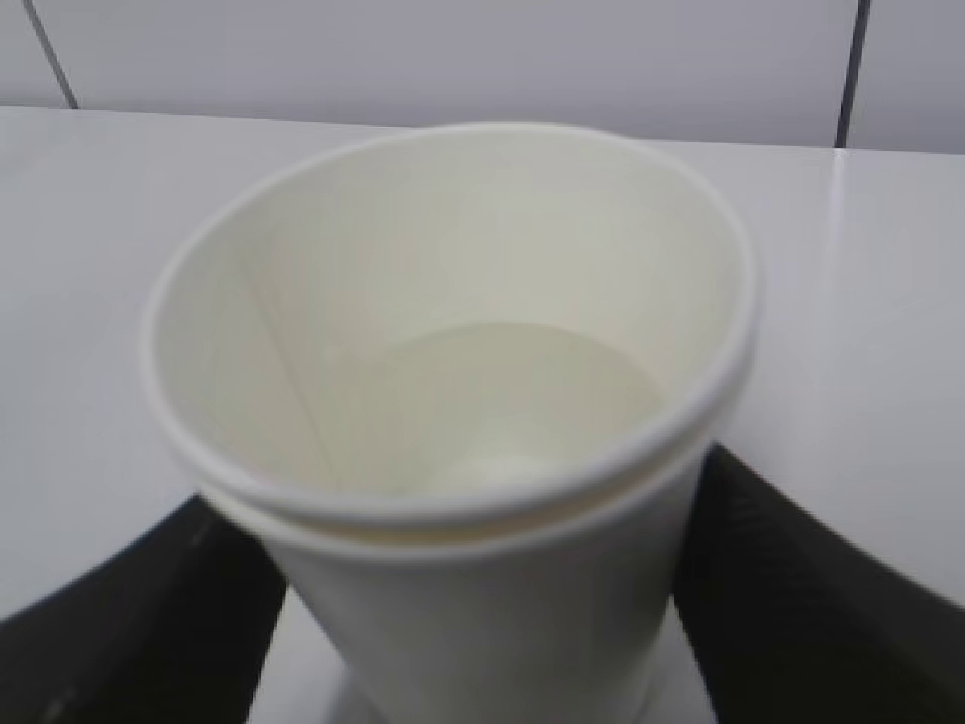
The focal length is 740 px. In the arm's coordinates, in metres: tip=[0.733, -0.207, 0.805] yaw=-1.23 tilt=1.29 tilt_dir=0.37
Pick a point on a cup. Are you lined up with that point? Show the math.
Cup: pixel (454, 379)
Spot straight below the gripper: (497, 616)
Error right in the picture ≈ -0.003 m
Error up in the picture ≈ 0.021 m
Picture right, in the arm's axes = (cos(yaw), sin(yaw)) = (cos(-1.23), sin(-1.23)) = (0.334, -0.942)
Picture up, in the arm's axes = (-sin(yaw), cos(yaw)) = (0.942, 0.334)
Move = error right × picture right + error up × picture up = -0.003 × (0.334, -0.942) + 0.021 × (0.942, 0.334) = (0.019, 0.010) m
Goal = tip + move = (0.733, -0.207) + (0.019, 0.010) = (0.752, -0.197) m
Distance to move = √(0.019² + 0.010²) = 0.021 m
Lined up (within 0.02 m)? 0.021 ≥ 0.02, so no
